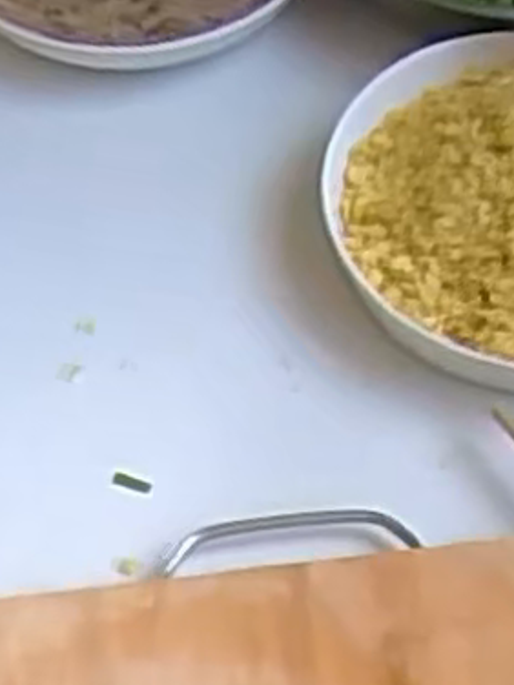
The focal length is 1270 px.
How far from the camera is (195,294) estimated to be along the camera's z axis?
1.944 feet

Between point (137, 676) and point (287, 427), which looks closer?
point (137, 676)

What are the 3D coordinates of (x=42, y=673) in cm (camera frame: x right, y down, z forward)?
(-8.1, 12.4, 47.1)

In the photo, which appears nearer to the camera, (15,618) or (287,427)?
(15,618)

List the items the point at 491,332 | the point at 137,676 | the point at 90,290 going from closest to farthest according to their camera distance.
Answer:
1. the point at 137,676
2. the point at 491,332
3. the point at 90,290

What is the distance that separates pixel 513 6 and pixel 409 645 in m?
0.32

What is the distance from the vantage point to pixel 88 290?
598 mm

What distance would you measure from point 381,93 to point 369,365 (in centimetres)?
13.5

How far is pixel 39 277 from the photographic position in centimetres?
60.5

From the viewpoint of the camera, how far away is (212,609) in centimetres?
47.8

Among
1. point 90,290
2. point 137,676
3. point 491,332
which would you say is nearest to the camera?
point 137,676

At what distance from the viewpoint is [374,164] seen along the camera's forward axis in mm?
608

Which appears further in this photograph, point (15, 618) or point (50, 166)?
point (50, 166)

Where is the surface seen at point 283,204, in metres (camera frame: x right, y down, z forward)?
(0.013, -0.062, 0.595)

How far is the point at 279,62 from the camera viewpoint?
0.65 metres

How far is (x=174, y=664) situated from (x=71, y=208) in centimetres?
24.7

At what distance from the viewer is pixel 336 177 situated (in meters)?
0.60

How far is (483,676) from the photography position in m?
0.46

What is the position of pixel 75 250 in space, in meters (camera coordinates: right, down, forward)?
(-0.085, -0.042, 0.611)

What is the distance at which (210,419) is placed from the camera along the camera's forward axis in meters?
0.57

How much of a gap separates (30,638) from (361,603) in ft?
0.42

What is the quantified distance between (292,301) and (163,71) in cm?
15.1

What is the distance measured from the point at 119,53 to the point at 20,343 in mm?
155
